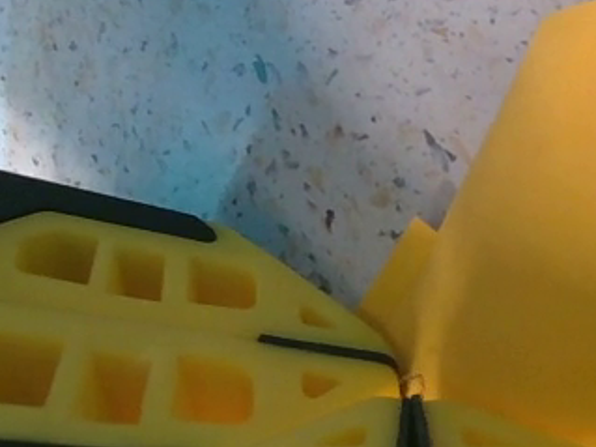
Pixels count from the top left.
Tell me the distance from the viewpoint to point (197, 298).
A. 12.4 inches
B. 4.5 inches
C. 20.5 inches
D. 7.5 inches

B

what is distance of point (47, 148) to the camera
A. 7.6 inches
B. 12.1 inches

A

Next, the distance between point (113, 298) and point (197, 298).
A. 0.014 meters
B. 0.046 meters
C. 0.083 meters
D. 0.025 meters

A

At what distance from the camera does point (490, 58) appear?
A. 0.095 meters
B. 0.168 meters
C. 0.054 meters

A

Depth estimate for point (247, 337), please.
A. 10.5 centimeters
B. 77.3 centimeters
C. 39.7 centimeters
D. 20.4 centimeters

A

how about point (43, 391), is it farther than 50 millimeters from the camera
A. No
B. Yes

B

